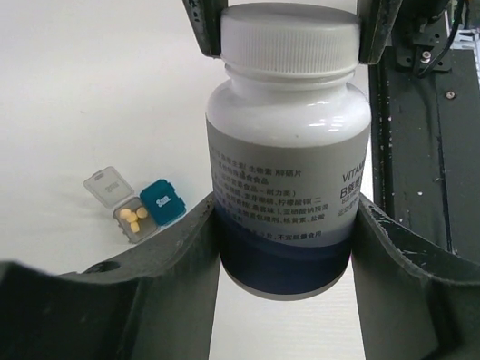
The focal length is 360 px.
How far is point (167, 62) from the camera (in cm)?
39.9
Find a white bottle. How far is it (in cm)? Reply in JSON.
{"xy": [286, 164], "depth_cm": 9.1}
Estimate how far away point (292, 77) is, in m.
0.08
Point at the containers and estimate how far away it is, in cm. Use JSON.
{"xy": [136, 205], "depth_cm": 33.6}
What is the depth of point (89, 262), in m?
0.33
